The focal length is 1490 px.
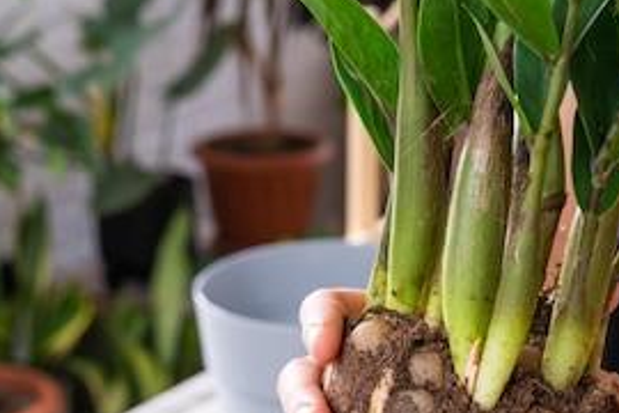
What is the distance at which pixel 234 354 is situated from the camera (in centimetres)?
95

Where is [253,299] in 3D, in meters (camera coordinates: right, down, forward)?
(-0.04, 0.07, 1.09)

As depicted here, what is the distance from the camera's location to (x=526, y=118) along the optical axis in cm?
67

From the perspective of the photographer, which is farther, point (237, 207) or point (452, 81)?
point (237, 207)

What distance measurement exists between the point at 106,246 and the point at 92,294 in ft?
0.69

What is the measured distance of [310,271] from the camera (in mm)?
1108

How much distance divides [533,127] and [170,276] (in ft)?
6.73

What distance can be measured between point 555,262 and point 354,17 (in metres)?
0.19

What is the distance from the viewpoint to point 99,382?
8.88 ft

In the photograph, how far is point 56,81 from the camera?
2544 mm

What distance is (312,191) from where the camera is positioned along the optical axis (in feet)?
11.5

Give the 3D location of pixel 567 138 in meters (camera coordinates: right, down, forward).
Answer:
(0.19, -0.05, 1.10)

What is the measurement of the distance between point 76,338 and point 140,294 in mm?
407

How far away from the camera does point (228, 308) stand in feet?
3.52

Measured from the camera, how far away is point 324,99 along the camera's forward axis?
4.29m

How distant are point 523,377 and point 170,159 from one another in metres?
2.97

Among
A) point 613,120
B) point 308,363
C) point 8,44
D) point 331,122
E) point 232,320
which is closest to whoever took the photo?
point 613,120

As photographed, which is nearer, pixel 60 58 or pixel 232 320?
pixel 232 320

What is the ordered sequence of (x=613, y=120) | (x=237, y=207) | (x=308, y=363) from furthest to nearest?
(x=237, y=207)
(x=308, y=363)
(x=613, y=120)

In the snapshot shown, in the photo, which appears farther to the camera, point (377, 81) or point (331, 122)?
point (331, 122)

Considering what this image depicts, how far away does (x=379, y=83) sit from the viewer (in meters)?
0.74

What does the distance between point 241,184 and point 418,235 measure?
2638mm

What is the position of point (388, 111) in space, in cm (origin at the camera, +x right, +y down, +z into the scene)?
(4, -5, 75)
